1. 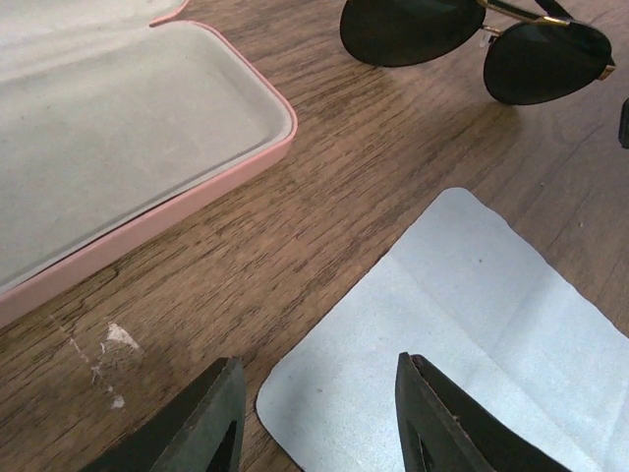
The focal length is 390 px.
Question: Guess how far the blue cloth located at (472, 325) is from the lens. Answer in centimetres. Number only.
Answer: 14.9

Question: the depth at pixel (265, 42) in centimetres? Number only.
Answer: 18.3

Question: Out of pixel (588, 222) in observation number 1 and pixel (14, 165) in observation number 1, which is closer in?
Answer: pixel (14, 165) in observation number 1

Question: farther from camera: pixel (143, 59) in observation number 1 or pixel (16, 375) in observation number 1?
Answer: pixel (143, 59) in observation number 1

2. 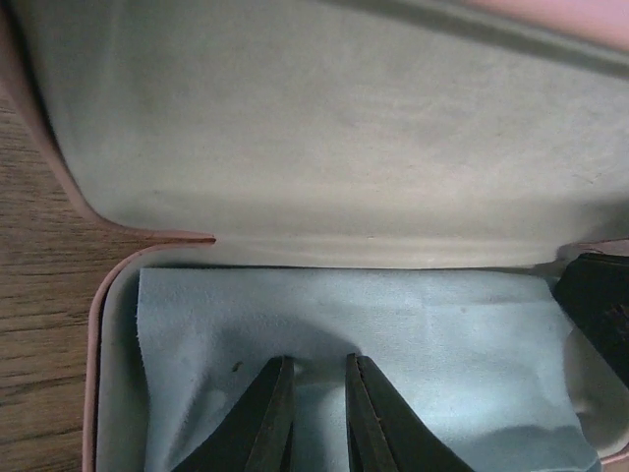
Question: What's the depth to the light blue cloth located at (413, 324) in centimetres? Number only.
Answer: 10.5

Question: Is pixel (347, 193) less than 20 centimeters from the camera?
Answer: yes

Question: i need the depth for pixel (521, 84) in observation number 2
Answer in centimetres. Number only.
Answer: 6.0

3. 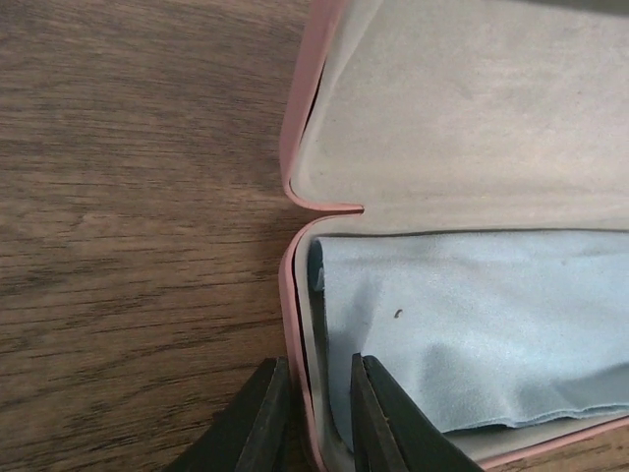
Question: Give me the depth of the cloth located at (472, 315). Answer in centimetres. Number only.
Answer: 11.1

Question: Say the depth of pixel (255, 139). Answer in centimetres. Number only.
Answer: 12.5

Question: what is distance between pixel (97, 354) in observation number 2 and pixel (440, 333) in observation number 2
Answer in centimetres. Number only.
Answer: 8.4

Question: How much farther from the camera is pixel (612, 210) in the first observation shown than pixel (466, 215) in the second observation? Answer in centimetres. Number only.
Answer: 10.6

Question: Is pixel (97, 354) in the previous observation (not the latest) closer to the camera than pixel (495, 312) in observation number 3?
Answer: yes

